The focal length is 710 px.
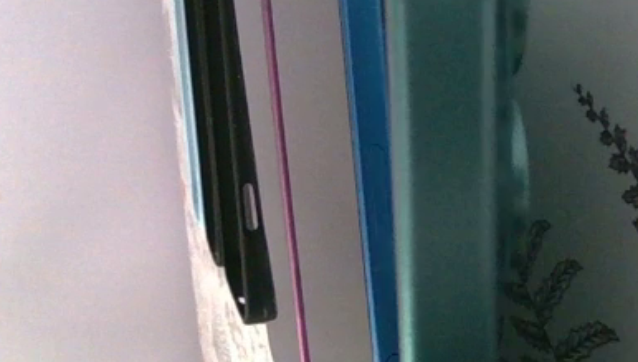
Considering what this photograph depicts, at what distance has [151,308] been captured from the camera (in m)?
0.911

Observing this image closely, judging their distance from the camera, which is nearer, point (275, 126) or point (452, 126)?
point (452, 126)

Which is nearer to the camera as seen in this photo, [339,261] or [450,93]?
[450,93]

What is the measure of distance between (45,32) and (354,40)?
2.520 feet

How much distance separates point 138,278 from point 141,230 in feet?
0.197

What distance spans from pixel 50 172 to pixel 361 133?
78.4 centimetres

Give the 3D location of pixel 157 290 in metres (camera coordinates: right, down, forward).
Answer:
(-0.192, 0.134, 0.908)

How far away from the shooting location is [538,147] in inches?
3.54

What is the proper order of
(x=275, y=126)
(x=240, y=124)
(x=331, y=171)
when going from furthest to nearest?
(x=240, y=124) > (x=275, y=126) > (x=331, y=171)

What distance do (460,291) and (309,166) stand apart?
12.0 cm

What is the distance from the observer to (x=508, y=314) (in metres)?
0.103

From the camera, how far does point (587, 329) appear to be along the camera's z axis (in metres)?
0.083

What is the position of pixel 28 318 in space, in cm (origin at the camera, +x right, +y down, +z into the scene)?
(-33.0, 16.0, 88.0)

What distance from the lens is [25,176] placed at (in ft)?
2.786

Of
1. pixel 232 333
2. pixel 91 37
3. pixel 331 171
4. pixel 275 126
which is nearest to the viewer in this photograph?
pixel 331 171

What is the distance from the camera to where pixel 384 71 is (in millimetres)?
129

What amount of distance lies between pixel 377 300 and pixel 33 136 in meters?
0.780

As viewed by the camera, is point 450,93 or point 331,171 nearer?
point 450,93

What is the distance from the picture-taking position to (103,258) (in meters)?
0.887

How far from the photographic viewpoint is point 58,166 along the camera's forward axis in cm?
85.6

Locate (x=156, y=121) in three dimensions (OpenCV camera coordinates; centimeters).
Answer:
(-18.4, -6.8, 87.0)

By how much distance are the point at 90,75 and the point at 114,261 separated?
0.218m

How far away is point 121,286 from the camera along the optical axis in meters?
0.898
